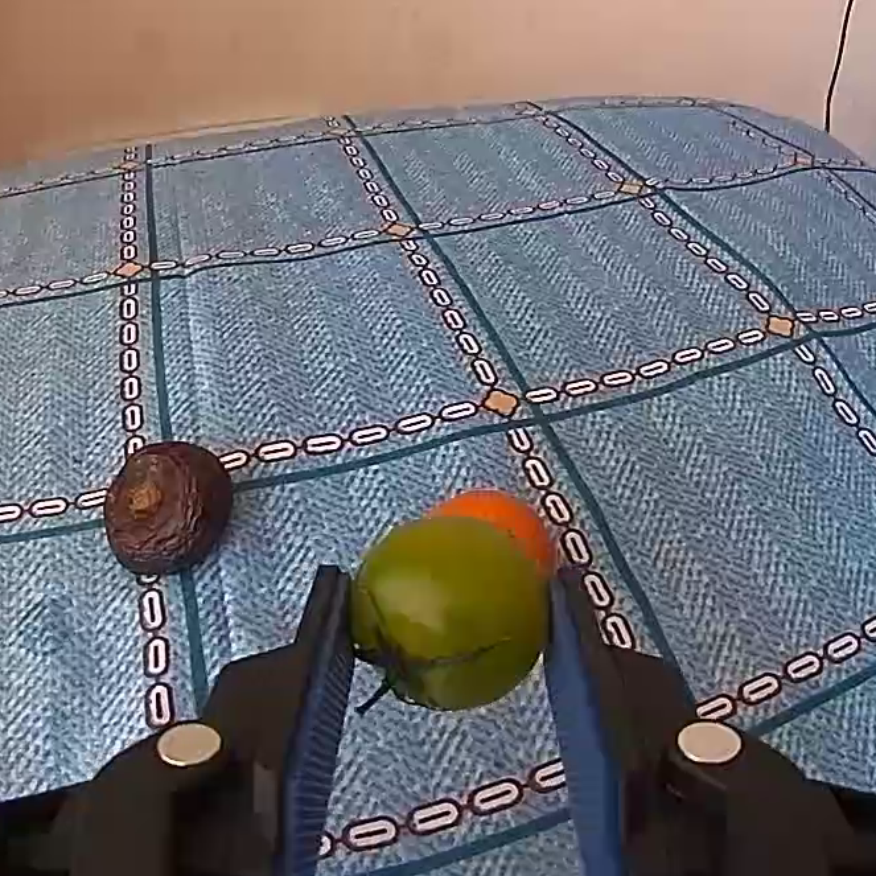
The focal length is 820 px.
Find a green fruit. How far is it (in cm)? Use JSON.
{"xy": [448, 605], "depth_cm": 10.9}
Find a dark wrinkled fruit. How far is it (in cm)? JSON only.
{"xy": [169, 498], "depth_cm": 22.1}
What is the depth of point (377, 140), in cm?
46.5
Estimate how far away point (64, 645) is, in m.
0.205
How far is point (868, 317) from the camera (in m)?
0.333
